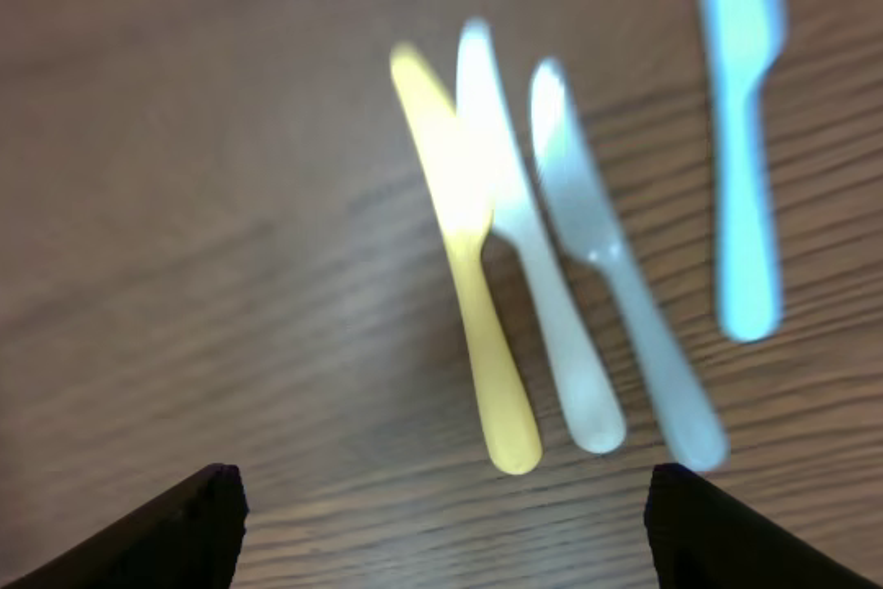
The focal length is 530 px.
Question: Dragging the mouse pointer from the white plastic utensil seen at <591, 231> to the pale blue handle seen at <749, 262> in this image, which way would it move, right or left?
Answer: Right

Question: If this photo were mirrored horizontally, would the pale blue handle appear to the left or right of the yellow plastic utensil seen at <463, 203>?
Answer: Left

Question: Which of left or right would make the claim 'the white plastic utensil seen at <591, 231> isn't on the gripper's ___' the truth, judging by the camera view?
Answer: Left

